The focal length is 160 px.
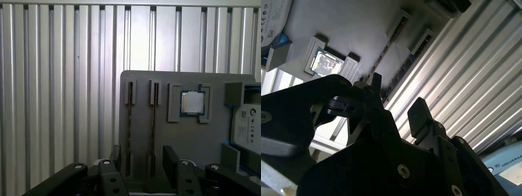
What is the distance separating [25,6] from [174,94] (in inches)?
10.50

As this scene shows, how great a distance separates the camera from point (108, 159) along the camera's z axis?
113 mm

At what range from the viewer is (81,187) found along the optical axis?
10.0 centimetres

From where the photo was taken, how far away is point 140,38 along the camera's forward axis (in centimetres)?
24.8

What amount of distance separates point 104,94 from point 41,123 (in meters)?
0.111

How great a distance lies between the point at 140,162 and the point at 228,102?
15.8 cm

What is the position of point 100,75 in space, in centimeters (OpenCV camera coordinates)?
(-4.8, -3.8, 25.2)

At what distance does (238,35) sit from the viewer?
24.7 centimetres

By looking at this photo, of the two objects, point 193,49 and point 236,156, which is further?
point 193,49

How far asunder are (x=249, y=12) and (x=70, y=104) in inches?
12.27

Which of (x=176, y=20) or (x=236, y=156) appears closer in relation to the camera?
(x=236, y=156)

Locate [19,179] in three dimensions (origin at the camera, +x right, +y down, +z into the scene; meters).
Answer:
(-0.182, 0.131, 0.261)

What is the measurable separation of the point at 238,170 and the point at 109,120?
0.629 feet

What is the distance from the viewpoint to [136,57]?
0.818 feet

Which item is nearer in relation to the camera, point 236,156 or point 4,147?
point 236,156

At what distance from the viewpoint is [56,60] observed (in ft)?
0.823

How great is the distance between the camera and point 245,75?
0.804ft

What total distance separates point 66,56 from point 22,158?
0.181m

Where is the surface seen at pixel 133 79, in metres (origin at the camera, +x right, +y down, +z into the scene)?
(0.004, -0.028, 0.223)

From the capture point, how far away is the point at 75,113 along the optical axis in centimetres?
25.6

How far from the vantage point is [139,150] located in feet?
0.813
